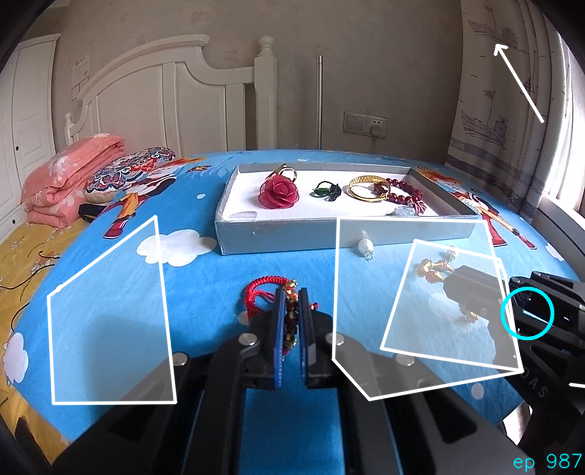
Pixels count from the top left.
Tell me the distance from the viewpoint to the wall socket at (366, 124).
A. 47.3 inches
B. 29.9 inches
B. 29.9 inches
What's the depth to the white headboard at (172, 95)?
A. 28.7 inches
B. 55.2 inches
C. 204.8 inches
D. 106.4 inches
A. 28.7 inches
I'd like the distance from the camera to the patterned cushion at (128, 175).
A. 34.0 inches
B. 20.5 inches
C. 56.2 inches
B. 20.5 inches
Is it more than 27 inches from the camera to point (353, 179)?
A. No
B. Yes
A. No
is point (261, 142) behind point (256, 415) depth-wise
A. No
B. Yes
B. Yes
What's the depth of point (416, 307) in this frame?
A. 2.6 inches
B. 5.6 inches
B. 5.6 inches
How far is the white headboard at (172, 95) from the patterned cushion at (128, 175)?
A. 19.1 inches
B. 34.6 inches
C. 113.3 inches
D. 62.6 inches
A. 19.1 inches
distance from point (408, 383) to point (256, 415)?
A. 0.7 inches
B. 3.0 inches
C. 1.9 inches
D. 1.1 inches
B. 3.0 inches
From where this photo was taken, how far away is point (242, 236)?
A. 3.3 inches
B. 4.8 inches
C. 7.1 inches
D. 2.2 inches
C. 7.1 inches
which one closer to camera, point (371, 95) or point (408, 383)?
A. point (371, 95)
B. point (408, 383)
B. point (408, 383)
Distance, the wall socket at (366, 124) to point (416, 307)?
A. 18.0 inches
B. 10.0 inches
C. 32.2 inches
C. 32.2 inches
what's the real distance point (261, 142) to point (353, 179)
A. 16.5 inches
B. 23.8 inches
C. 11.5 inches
B. 23.8 inches
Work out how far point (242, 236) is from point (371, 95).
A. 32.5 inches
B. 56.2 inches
A. 32.5 inches
